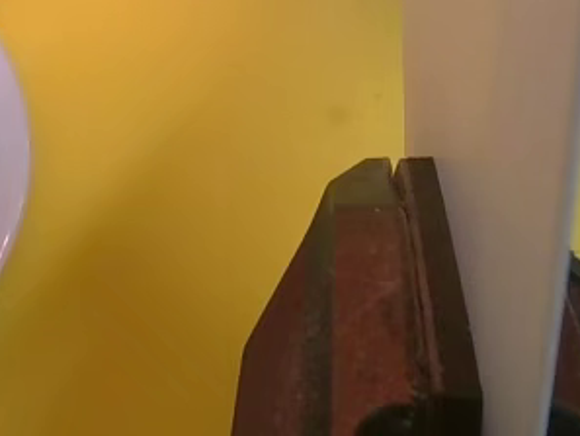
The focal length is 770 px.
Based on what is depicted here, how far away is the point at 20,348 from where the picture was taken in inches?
5.71

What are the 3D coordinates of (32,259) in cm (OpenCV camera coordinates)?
(-4.9, 0.7, 15.4)

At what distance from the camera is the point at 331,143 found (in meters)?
0.19

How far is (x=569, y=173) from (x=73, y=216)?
0.13 meters

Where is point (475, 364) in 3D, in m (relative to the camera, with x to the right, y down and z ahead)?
(0.015, 0.012, 0.063)

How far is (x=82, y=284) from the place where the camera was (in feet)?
0.50

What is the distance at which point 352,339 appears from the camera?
2.47 inches

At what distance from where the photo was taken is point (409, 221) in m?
0.07

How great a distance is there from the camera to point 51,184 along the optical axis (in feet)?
0.53

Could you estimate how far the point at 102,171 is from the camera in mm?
166

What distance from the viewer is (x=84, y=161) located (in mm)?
166

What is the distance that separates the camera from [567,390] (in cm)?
6.1

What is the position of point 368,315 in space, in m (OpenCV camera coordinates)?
(0.007, 0.008, 0.064)
